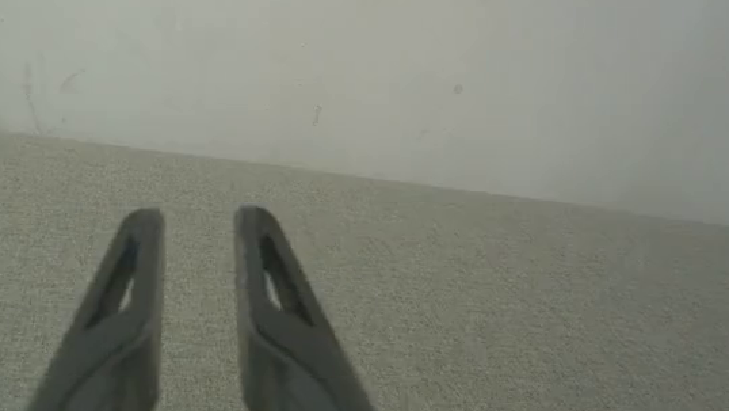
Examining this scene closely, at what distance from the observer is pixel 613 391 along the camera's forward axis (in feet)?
1.15

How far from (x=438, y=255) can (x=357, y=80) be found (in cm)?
25.7

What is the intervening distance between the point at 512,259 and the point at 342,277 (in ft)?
0.40

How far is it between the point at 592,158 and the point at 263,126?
34.1cm

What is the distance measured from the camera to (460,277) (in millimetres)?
401

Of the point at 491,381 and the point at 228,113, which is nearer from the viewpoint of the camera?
the point at 491,381

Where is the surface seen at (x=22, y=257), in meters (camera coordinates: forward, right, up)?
(0.304, -0.166, -0.027)

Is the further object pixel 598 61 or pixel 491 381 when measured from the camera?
pixel 598 61

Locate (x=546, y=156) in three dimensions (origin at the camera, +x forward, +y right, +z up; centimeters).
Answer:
(72.3, 17.8, 5.1)

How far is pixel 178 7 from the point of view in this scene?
54.3 cm

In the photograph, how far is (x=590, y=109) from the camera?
2.302ft

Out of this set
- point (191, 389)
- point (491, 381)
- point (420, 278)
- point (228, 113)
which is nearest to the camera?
point (191, 389)

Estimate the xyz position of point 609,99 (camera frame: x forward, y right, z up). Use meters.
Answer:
(0.701, 0.232, 0.104)

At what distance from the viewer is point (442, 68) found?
0.64m

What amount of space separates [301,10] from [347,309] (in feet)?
1.06

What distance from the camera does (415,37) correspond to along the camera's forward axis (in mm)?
613

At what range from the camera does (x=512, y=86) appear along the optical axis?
0.67 meters

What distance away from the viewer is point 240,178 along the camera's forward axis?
445mm

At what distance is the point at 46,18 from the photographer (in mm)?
519

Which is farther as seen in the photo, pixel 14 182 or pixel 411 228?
pixel 411 228

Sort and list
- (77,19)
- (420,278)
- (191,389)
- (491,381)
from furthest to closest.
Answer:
1. (77,19)
2. (420,278)
3. (491,381)
4. (191,389)

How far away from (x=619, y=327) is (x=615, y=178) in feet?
1.27

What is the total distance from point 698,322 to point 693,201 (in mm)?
409
